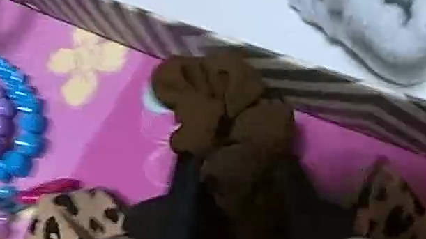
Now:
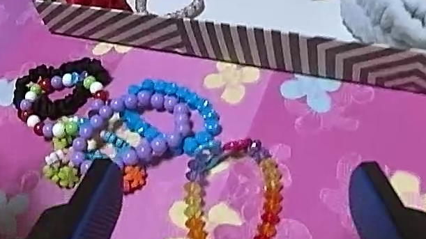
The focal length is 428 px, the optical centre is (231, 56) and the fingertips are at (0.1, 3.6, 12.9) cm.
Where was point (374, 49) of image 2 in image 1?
[294, 64]
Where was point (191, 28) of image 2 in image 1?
out of view
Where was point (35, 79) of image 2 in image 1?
out of view
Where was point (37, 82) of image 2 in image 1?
out of view
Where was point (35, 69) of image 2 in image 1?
out of view
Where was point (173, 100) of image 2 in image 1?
out of view
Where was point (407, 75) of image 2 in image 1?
[356, 116]
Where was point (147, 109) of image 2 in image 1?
out of view
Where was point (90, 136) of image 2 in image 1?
out of view
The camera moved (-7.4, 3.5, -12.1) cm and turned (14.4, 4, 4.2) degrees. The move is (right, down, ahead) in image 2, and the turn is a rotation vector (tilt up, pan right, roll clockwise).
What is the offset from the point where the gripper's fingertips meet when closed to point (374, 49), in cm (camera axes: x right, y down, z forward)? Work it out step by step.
In image 1: (294, 64)
Lens distortion: small
Without the rotation = (294, 64) rotated by (-14.4, -4, -4.2) degrees = (270, 170)
Parallax in y = 170 - 49 = 121 px
Pixels from centre = 170 - 56 = 114 px
Depth = (focal length * move down - pixels from centre * move ahead) / parallax = (428 * 3.5 - 114 * (-12.1)) / 121 = (1498 - (-1379.4)) / 121 = 2877.4 / 121 = 23.8 cm
Right of the camera: about 8.3 cm
Down from the camera: about -0.4 cm
From the fingertips = (right, down, depth) - fingertips = (8.3, -0.4, 23.8) - (0.1, 3.6, 12.9) = (8.2, -4.0, 10.9) cm
Between the fingers? no
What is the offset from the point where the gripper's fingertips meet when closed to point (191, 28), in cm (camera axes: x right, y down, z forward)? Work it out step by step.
In image 1: out of view, so can't triangulate
Depth by eye: about 28.2 cm
Right of the camera = (x - centre x) * depth / focal length = (191 - 231) * 28.2 / 428 = -2.6 cm
Down from the camera = (y - centre y) * depth / focal length = (28 - 56) * 28.2 / 428 = -1.8 cm
From the fingertips = (right, down, depth) - fingertips = (-2.6, -1.8, 28.2) - (0.1, 3.6, 12.9) = (-2.7, -5.4, 15.3) cm
Between the fingers? no
